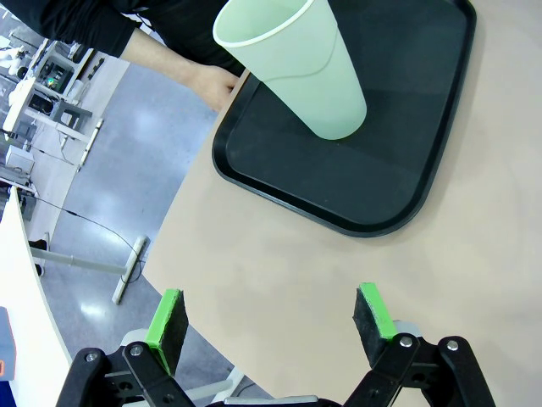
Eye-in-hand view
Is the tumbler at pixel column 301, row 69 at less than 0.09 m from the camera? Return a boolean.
False

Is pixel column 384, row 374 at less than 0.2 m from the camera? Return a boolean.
True

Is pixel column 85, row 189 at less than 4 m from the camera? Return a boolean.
True

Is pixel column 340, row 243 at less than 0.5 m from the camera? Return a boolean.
True

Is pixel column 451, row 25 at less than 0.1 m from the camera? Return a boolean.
False

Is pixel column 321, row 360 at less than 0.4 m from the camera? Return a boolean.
True

